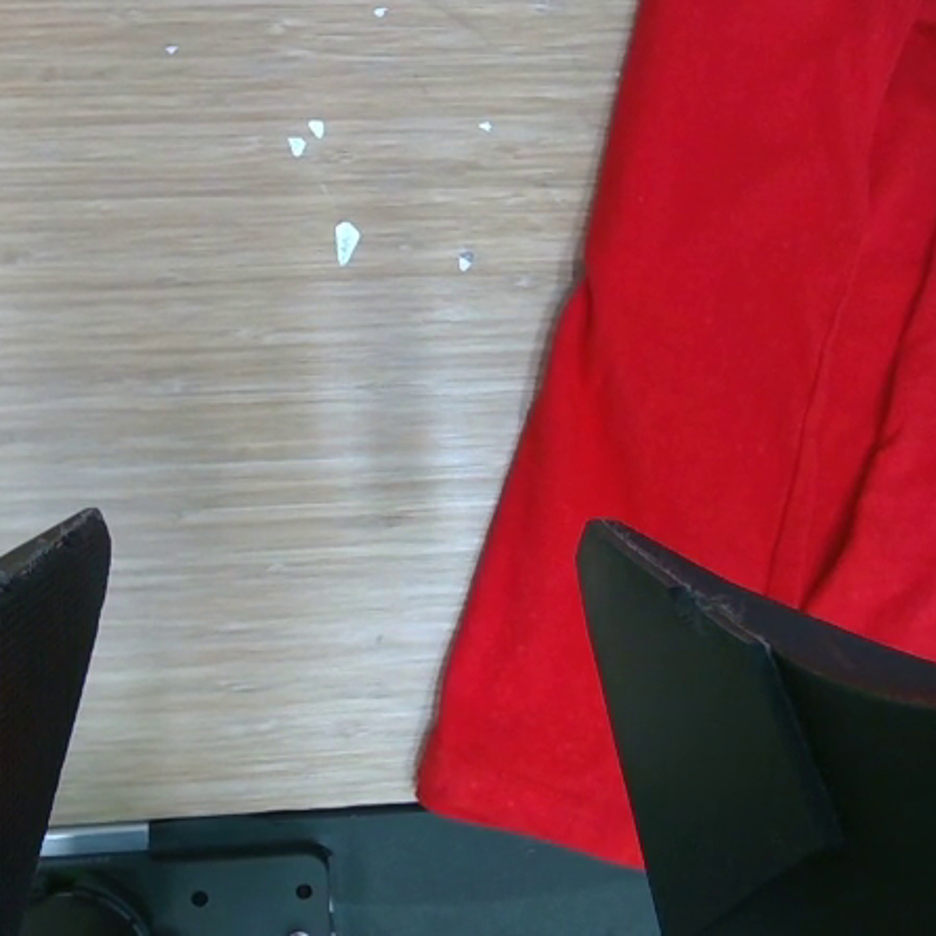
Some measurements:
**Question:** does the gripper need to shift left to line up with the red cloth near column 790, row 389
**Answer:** no

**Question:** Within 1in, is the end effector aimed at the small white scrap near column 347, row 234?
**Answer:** no

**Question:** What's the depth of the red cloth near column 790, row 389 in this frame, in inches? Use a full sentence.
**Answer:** From where the picture was taken, the red cloth near column 790, row 389 is about 12.9in away.

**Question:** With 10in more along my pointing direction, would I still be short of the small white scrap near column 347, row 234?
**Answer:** no

